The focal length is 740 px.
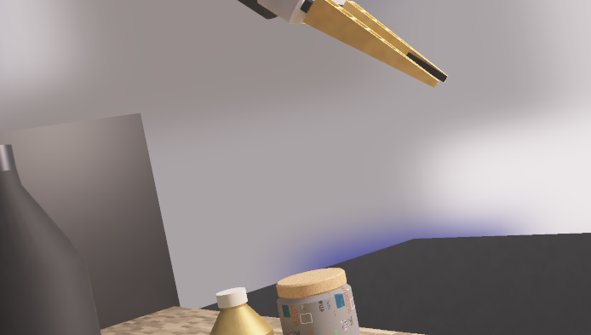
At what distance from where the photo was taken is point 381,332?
3.413ft

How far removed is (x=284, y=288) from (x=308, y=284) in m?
0.028

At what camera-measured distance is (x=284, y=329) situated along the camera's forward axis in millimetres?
789

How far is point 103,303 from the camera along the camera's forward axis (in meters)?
1.529

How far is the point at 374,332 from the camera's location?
41.44 inches

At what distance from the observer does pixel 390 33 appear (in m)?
0.602

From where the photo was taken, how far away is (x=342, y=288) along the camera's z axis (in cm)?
78.3

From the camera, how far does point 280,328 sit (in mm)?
1196

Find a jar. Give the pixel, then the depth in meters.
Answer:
(320, 321), 0.763 meters

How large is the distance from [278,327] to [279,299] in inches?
16.76

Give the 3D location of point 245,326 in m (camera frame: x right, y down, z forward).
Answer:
(-0.048, 0.155, 0.723)

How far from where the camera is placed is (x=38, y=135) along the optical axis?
1490mm

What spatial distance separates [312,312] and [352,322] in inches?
1.92

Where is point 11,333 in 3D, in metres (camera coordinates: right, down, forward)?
(-0.160, 0.094, 0.422)
